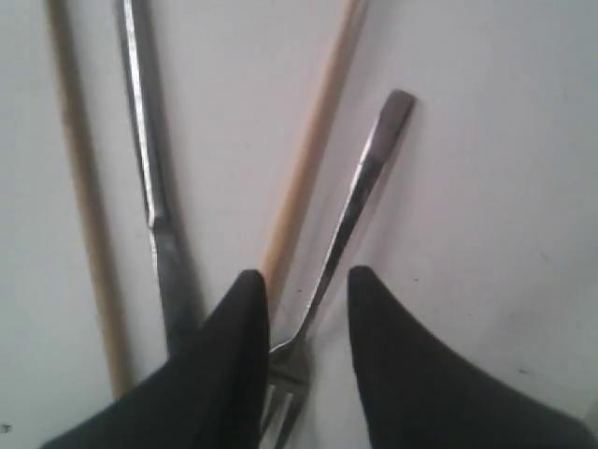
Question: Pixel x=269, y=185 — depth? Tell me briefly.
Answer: The range from the camera to pixel x=269, y=185 is 0.192 m.

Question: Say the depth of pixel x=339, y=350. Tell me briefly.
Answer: Pixel x=339, y=350 has a depth from the camera of 0.188 m.

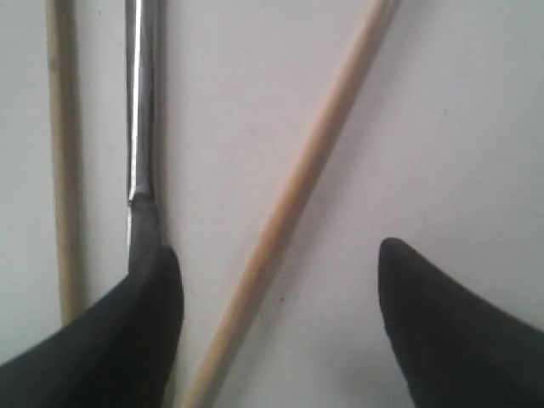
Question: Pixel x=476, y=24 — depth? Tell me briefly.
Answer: The range from the camera to pixel x=476, y=24 is 0.144 m.

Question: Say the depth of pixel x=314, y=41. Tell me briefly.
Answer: Pixel x=314, y=41 has a depth from the camera of 0.151 m.

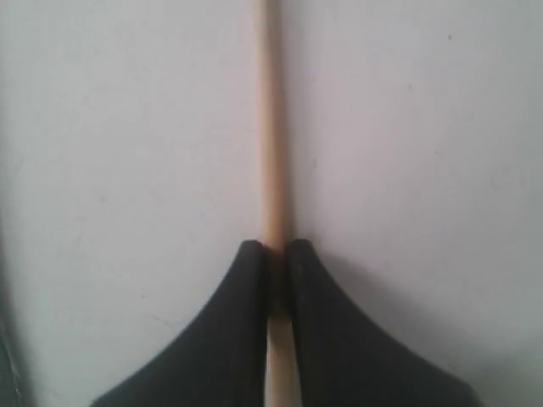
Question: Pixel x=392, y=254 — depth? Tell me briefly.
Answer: The range from the camera to pixel x=392, y=254 is 0.130 m.

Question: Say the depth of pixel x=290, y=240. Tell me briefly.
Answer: Pixel x=290, y=240 has a depth from the camera of 0.126 m.

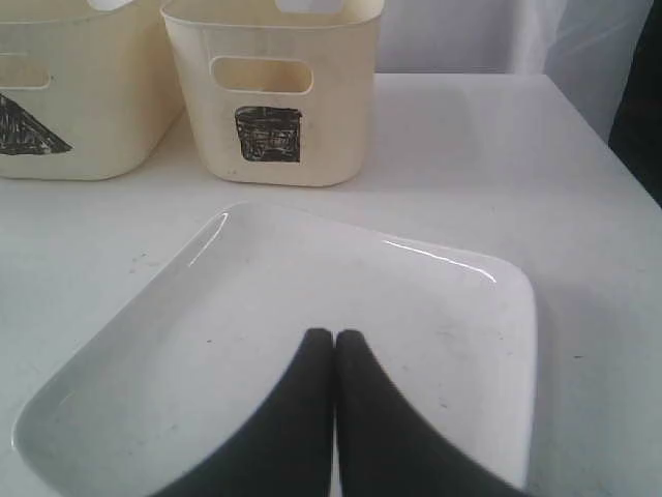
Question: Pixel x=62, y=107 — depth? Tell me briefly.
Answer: The range from the camera to pixel x=62, y=107 is 0.420 m.

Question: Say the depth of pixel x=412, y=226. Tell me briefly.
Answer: Pixel x=412, y=226 has a depth from the camera of 0.426 m.

